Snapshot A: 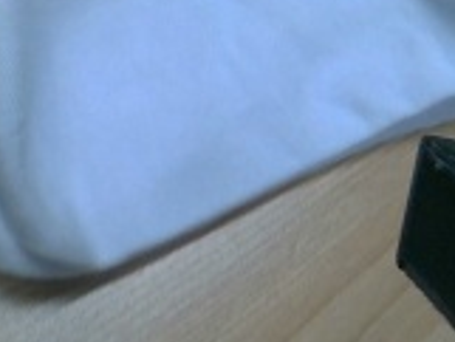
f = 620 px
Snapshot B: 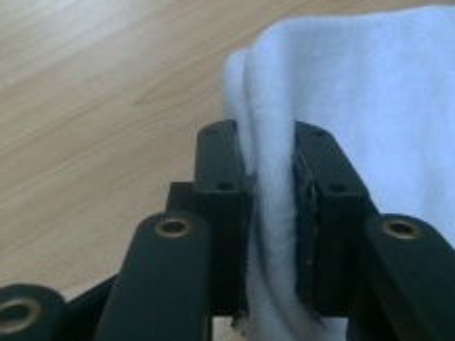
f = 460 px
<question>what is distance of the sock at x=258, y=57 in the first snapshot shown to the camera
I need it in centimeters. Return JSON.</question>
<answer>{"value_cm": 18.2}</answer>
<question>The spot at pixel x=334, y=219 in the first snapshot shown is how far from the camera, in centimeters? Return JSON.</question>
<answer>{"value_cm": 17.5}</answer>
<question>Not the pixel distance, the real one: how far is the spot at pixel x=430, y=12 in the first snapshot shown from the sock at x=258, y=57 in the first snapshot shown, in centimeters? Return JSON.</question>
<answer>{"value_cm": 5.8}</answer>
